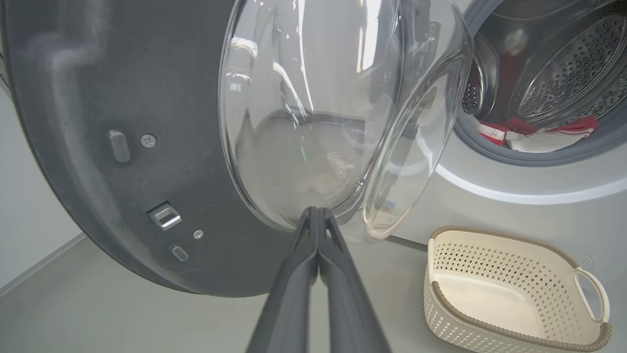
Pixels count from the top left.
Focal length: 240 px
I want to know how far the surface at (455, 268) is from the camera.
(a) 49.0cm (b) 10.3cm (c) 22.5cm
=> (a) 49.0cm
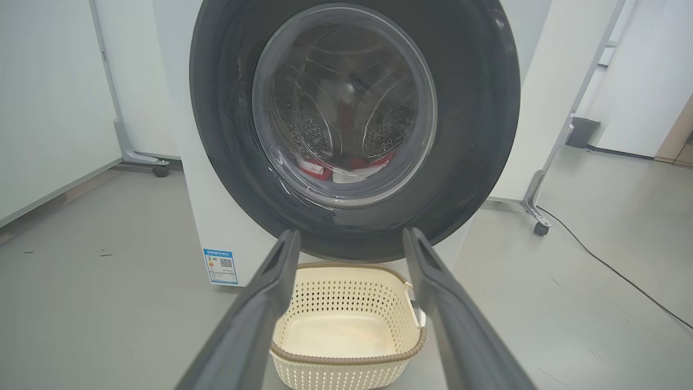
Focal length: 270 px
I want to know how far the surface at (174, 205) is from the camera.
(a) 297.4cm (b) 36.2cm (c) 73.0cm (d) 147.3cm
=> (c) 73.0cm
